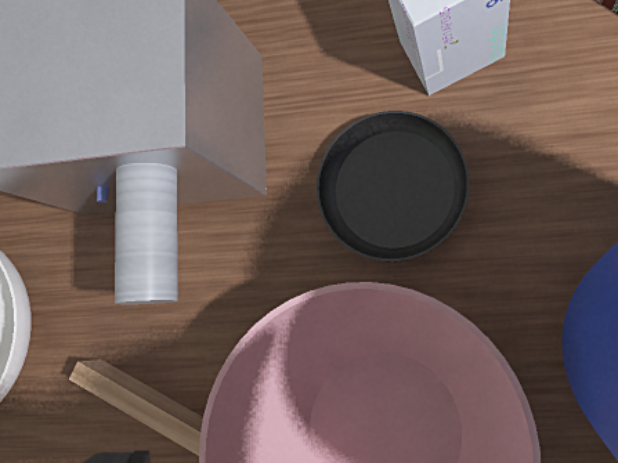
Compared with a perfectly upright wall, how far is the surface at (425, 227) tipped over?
~89 degrees
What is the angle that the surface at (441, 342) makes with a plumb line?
~30 degrees
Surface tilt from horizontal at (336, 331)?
~59 degrees
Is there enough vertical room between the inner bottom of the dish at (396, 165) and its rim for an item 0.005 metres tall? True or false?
true
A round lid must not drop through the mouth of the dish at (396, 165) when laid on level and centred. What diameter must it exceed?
~0.072 metres
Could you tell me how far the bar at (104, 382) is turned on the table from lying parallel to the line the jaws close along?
~25 degrees
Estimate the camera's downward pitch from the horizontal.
~73 degrees
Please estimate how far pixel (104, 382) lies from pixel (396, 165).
~0.177 metres
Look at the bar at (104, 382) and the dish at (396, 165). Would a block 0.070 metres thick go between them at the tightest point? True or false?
true
